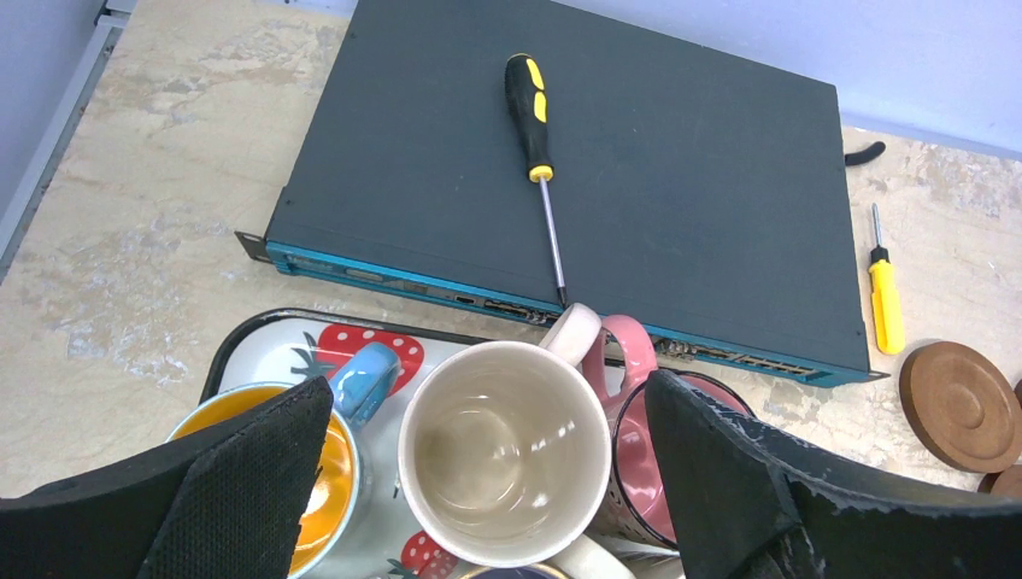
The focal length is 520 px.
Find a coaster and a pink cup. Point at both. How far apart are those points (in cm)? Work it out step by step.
Coaster: at (959, 403), depth ≈ 43.6 cm
Pink cup: at (633, 518), depth ≈ 23.4 cm
Difference across the image ≈ 32.4 cm
Depth difference = 43.6 - 23.4 = 20.2 cm
Distance = sqrt(difference across the image^2 + depth difference^2) = sqrt(32.4^2 + 20.2^2) = 38.2 cm
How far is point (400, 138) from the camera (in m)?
0.374
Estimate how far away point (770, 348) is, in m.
0.376
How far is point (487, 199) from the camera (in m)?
0.370
